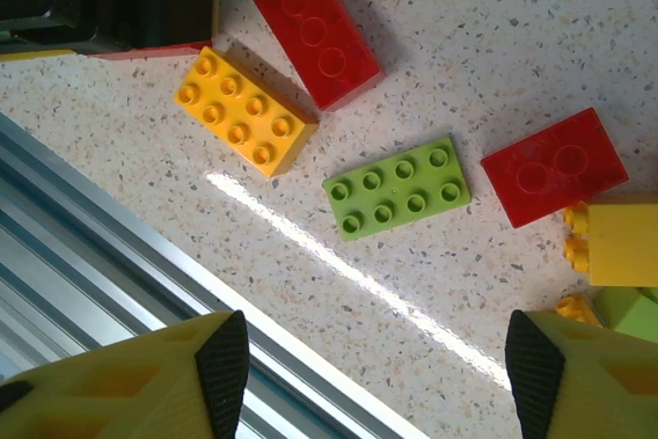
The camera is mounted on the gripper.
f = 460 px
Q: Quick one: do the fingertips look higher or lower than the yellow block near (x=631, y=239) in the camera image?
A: The fingertips are lower in the camera image.
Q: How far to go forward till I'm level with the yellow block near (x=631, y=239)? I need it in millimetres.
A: About 70 millimetres.
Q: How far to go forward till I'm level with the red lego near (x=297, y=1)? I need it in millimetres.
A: About 143 millimetres.
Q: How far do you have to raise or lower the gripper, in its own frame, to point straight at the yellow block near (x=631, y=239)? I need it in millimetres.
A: It's 26 millimetres down.
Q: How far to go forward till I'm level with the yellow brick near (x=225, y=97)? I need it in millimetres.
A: About 134 millimetres.
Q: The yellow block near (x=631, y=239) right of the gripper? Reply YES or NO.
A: YES.
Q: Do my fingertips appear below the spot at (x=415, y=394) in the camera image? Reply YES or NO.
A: NO.
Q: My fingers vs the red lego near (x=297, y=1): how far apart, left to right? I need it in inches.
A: Best guess: 1.3 inches to the left.
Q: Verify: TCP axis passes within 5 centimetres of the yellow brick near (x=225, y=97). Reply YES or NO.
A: NO.
